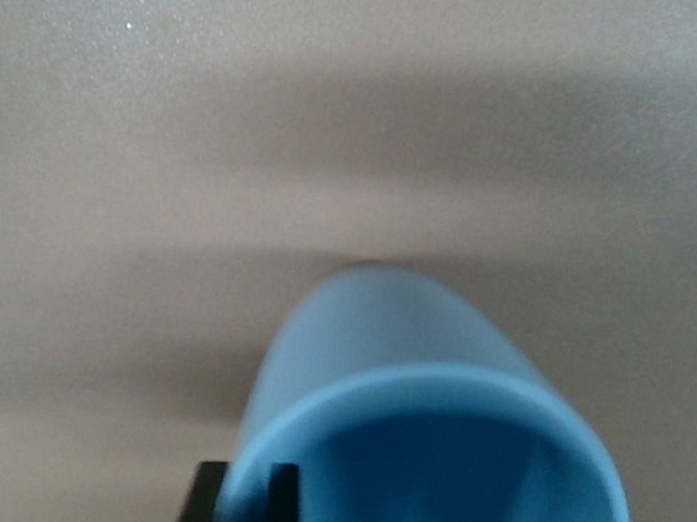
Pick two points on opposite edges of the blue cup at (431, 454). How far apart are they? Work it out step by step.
True span ≈ 7.5 cm
Edges: (236, 457), (607, 453)
Span in pixels = √((607 − 236)² + (457 − 453)²) = 371 px
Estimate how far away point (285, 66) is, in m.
0.200
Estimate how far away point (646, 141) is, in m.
0.203
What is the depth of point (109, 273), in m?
0.222
